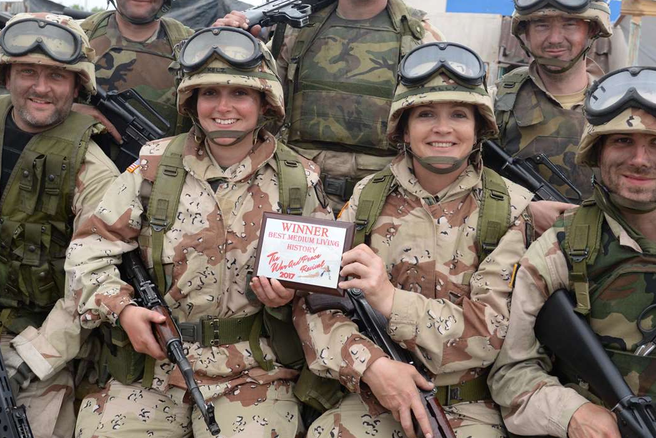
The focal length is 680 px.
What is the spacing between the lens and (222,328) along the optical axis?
3222 millimetres

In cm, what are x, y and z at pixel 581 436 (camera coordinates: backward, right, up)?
(-260, 97, -83)

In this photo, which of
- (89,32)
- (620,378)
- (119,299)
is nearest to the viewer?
(620,378)

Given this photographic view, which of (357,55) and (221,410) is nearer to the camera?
(221,410)

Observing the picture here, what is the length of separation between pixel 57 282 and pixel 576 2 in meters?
3.28

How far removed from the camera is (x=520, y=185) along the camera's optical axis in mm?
3558

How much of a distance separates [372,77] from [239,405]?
2.18 metres

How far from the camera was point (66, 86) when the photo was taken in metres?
3.78

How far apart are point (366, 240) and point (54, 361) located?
1.66m

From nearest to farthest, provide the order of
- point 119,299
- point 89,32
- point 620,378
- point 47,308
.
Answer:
point 620,378 → point 119,299 → point 47,308 → point 89,32

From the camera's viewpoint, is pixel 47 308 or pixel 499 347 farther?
pixel 47 308

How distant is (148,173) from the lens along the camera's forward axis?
133 inches

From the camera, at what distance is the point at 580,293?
108 inches

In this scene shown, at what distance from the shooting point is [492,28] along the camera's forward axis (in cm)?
1163

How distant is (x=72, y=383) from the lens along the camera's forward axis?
3.65m

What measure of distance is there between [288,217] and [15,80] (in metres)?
1.90

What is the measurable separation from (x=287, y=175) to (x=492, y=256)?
3.52 feet

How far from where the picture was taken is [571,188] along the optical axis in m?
3.83

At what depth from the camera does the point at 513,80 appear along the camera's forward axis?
4.06 m

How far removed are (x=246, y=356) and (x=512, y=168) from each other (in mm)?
1840

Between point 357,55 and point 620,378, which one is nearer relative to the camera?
point 620,378

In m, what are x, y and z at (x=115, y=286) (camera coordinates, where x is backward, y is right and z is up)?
(-3.15, -0.99, -0.31)

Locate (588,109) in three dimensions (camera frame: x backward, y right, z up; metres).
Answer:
(-2.81, 1.08, 0.45)
